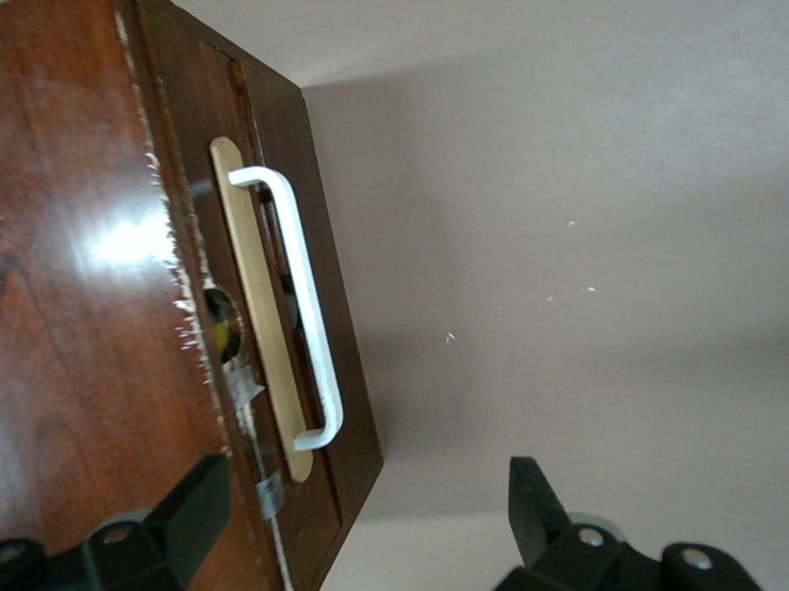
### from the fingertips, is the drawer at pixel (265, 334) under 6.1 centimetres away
No

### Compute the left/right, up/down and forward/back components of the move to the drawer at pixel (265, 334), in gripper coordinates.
6.5 centimetres to the left, 3.4 centimetres up, 11.0 centimetres forward

